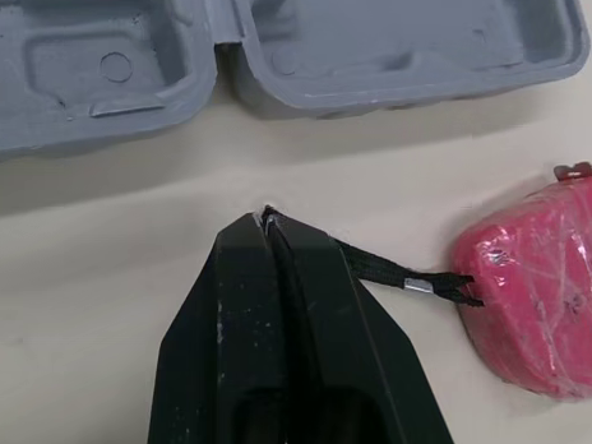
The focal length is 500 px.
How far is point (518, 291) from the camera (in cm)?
14.1
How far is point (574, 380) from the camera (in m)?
0.142
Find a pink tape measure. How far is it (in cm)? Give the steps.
Location: (547, 295)
Edge pixels: (513, 205), (591, 396)
Apparent size = √((591 − 513)² + (396 − 205)²) = 206 px
Real size ≈ 5.9 cm
Distance = focal length × real size / apparent size = 500 × 5.9 / 206 = 14.3 cm
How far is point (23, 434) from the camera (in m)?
0.108
